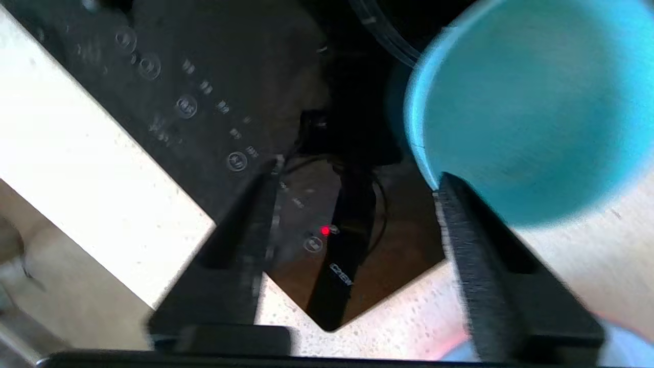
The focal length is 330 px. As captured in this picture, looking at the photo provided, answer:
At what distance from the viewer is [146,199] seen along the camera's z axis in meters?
0.231

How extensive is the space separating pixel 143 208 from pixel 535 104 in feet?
0.859

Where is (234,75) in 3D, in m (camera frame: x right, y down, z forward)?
(-0.056, -0.067, 0.199)

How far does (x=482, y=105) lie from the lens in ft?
0.629

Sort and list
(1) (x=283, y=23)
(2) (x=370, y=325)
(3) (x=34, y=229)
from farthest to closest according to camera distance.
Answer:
(3) (x=34, y=229) → (2) (x=370, y=325) → (1) (x=283, y=23)

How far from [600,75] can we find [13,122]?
353 mm

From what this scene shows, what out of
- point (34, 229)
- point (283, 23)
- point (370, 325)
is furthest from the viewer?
point (34, 229)

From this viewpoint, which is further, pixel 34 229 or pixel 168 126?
pixel 34 229

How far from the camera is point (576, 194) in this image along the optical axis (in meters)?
0.175

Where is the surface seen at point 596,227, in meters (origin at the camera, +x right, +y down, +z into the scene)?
(0.194, 0.029, 0.236)

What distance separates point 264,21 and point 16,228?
5.122 feet

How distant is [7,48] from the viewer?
0.659ft

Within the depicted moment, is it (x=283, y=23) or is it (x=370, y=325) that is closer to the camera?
(x=283, y=23)

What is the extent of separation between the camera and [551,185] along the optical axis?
0.608 ft

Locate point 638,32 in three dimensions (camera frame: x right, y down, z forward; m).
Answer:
(0.145, -0.072, 0.154)

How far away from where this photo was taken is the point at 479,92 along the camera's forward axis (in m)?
0.190

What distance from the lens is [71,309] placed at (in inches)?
50.61

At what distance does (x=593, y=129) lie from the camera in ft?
0.575

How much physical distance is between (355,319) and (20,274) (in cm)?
156.6

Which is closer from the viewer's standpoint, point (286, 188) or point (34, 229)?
point (286, 188)

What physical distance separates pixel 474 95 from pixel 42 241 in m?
1.557

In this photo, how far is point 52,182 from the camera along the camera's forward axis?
0.751ft

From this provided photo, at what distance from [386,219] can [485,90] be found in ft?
0.330
